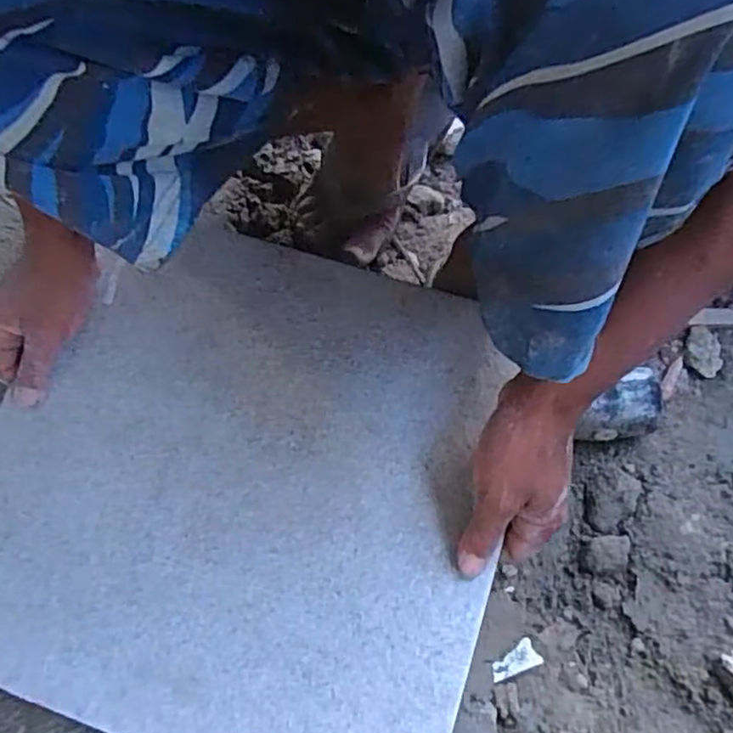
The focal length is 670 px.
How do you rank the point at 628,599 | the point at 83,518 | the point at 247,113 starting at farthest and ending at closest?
the point at 628,599 → the point at 83,518 → the point at 247,113

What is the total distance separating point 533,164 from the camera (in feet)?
0.898

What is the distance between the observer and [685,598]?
0.528 m

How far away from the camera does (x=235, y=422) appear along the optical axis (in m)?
0.514

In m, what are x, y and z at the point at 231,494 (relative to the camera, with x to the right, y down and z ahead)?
(-0.100, 0.095, 0.488)

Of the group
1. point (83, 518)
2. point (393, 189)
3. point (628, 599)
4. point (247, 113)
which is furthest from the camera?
point (393, 189)

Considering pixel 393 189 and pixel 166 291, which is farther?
pixel 393 189

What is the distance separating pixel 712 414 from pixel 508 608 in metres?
0.254

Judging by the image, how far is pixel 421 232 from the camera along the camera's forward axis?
0.737 metres

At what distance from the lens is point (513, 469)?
0.426 metres

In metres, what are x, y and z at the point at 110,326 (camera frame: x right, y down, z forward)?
(-0.213, -0.033, 0.551)

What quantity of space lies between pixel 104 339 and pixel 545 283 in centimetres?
38.9

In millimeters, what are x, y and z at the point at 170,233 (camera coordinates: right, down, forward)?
(-113, -76, 385)

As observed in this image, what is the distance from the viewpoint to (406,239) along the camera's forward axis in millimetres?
730

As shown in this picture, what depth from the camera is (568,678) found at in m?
0.506

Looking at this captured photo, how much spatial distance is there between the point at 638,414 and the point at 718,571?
134mm

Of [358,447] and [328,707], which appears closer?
[328,707]

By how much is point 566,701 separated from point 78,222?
0.464 metres

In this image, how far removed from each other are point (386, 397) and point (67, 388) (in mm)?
253

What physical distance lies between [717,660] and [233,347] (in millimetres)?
434

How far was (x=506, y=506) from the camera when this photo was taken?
43.3 centimetres

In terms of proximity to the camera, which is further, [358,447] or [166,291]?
[166,291]

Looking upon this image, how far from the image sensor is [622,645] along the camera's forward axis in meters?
0.518
